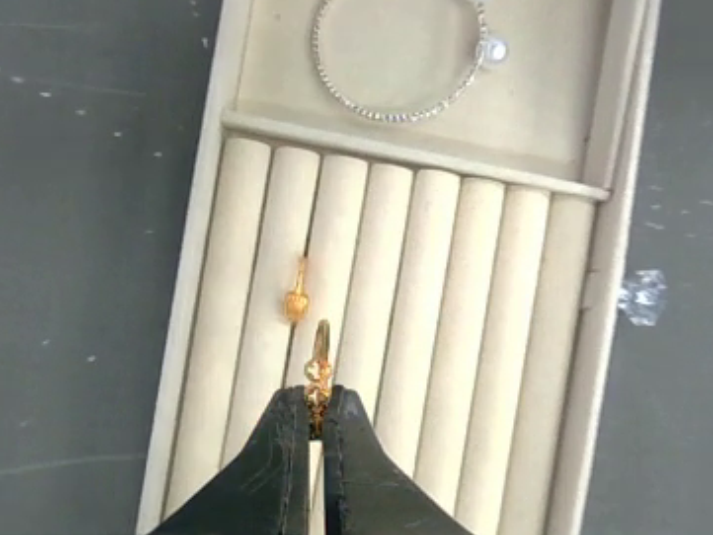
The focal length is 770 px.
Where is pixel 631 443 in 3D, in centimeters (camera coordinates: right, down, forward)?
(9.4, 6.0, 26.6)

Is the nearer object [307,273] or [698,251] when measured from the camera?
[307,273]

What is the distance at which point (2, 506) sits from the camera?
0.248 m

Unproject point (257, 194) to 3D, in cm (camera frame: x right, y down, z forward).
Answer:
(-3.2, -2.3, 24.9)

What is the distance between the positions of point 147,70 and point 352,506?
211 millimetres

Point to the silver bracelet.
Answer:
(399, 38)

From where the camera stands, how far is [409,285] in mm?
251

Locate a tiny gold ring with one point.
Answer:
(318, 354)

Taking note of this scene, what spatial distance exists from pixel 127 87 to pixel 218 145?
0.146 ft

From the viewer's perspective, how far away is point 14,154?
10.13 inches

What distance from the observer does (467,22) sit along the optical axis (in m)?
0.268

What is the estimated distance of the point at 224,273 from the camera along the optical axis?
246 millimetres

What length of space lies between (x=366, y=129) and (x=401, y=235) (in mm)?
39

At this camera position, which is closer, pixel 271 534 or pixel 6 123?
pixel 271 534

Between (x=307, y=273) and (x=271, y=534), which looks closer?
(x=271, y=534)

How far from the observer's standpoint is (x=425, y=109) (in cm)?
26.4

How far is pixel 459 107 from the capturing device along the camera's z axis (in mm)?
265

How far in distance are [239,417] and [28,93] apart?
0.431 ft

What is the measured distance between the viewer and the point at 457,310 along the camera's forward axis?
0.825 ft
